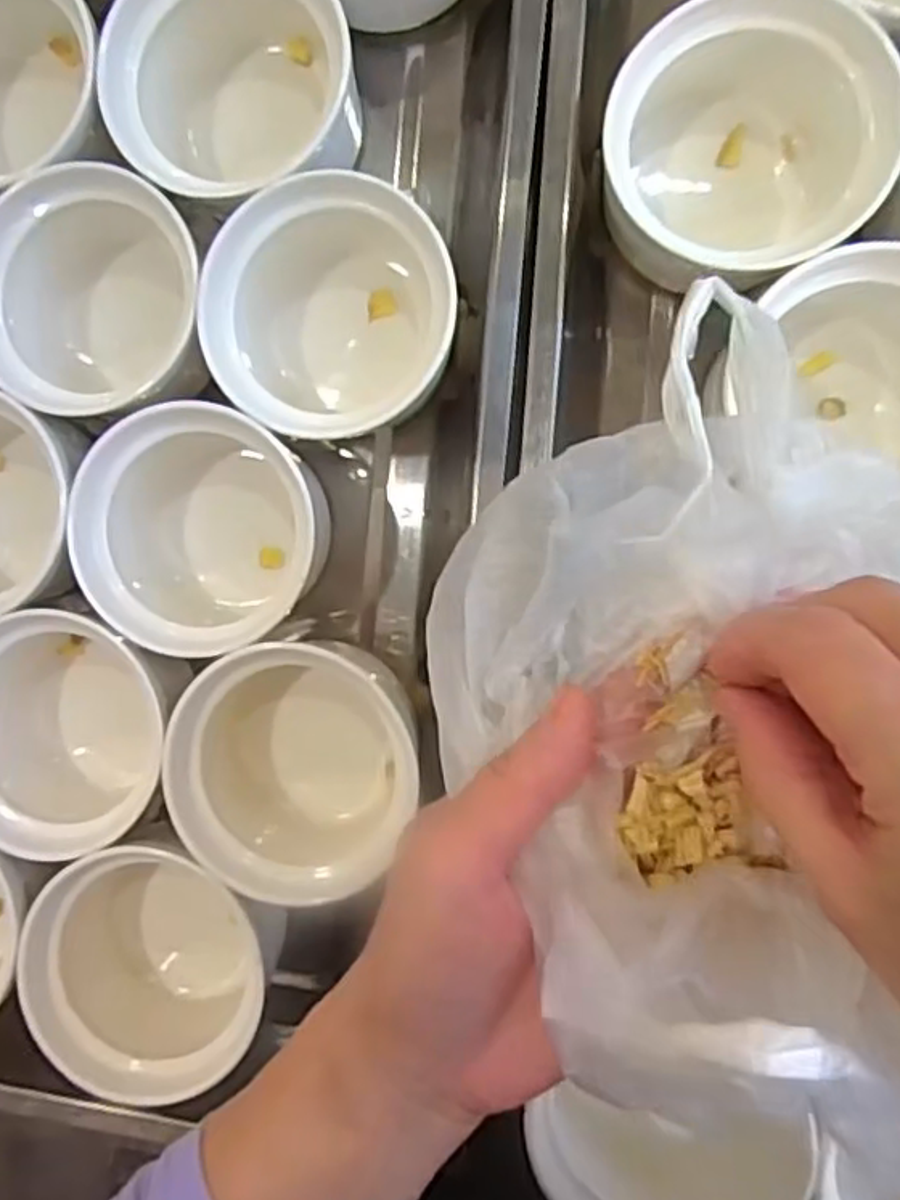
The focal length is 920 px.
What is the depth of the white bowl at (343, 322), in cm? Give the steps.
Edges: (327, 170), (327, 441)
True size: about 11.1 cm
Size in the image = 441 - 170 = 271 px
Depth = focal length * true size / size in the image = 920 * 11.1 / 271 = 37.7 cm
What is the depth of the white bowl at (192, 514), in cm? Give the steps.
Edges: (192, 400), (192, 660)
True size: about 10.9 cm
Size in the image = 660 - 400 = 260 px
Depth = focal length * true size / size in the image = 920 * 10.9 / 260 = 38.6 cm
